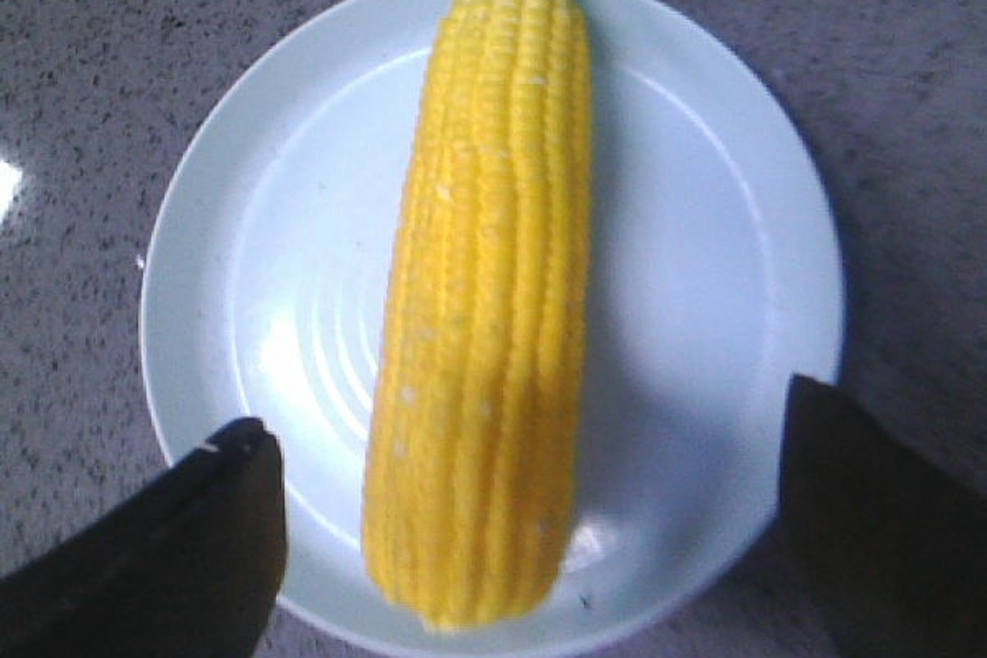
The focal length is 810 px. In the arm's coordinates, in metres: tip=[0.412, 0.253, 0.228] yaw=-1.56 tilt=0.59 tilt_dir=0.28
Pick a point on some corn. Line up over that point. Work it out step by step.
Corn: pixel (472, 436)
Spot straight below the gripper: (608, 447)
Error right in the image ≈ -0.026 m
Error up in the image ≈ 0.004 m
Image right, in the arm's axes = (cos(yaw), sin(yaw)) = (cos(-1.56), sin(-1.56)) = (0.011, -1.000)
Image up, in the arm's axes = (-sin(yaw), cos(yaw)) = (1.000, 0.011)
Move = error right × image right + error up × image up = -0.026 × (0.011, -1.000) + 0.004 × (1.000, 0.011) = (0.004, 0.026) m
Target = tip + move = (0.412, 0.253) + (0.004, 0.026) = (0.416, 0.279) m
Length of the move = √(0.004² + 0.026²) = 0.026 m
Lined up to begin with (within 0.02 m)? 0.026 ≥ 0.02, so no
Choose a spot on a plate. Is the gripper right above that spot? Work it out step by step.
Plate: pixel (714, 293)
Spot straight below the gripper: (608, 447)
Error right in the image ≈ 0.030 m
Error up in the image ≈ 0.040 m
Image right, in the arm's axes = (cos(yaw), sin(yaw)) = (cos(-1.56), sin(-1.56)) = (0.011, -1.000)
Image up, in the arm's axes = (-sin(yaw), cos(yaw)) = (1.000, 0.011)
Move = error right × image right + error up × image up = 0.030 × (0.011, -1.000) + 0.040 × (1.000, 0.011) = (0.040, -0.030) m
Target = tip + move = (0.412, 0.253) + (0.040, -0.030) = (0.452, 0.223) m
Length of the move = √(0.040² + (-0.030)²) = 0.050 m
Lined up (within 0.02 m)? 0.050 ≥ 0.02, so no
